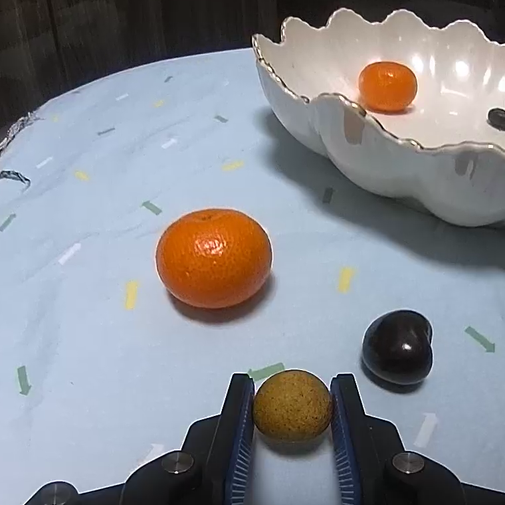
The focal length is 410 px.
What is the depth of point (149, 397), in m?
0.142
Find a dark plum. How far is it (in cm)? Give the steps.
Position in the image: (397, 349)
Edges: (397, 310), (397, 386)
Span in the image = 386 - 310 = 76 px
True span ≈ 2.7 cm
Depth = focal length · true span / span in the image = 410 · 2.7 / 76 = 14.6 cm
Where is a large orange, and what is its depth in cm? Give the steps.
Position in the image: (214, 266)
Edges: (160, 278), (269, 239)
Span in the image = √((269 - 160)² + (278 - 239)²) = 116 px
True span ≈ 4.6 cm
Depth = focal length · true span / span in the image = 410 · 4.6 / 116 = 16.3 cm
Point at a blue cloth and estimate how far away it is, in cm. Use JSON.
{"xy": [84, 296], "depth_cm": 17.2}
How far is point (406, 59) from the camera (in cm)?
31.6
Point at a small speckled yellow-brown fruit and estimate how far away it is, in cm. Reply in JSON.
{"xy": [294, 414], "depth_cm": 10.8}
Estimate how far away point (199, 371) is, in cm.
15.1
